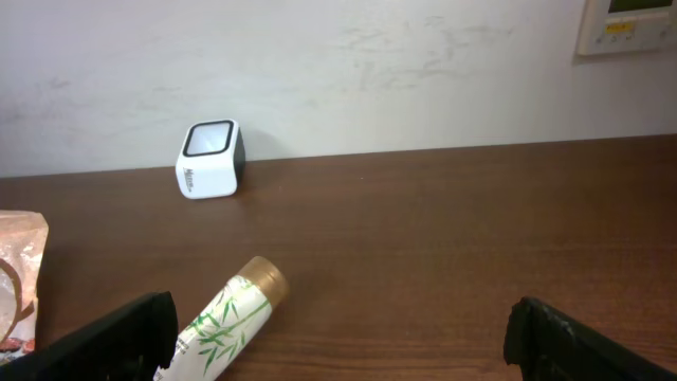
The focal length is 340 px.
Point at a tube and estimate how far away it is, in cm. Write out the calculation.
Position in the image: (224, 327)
Endpoints: (202, 311), (241, 348)
Size in the image = sqrt((241 - 202)**2 + (348 - 311)**2) = 54 px
Physical size ~ 4.3 cm
Distance = focal length * physical size / size in the image = 340 * 4.3 / 54 = 27.1 cm
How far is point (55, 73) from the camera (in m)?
0.60
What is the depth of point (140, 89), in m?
0.60
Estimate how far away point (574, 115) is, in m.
0.58
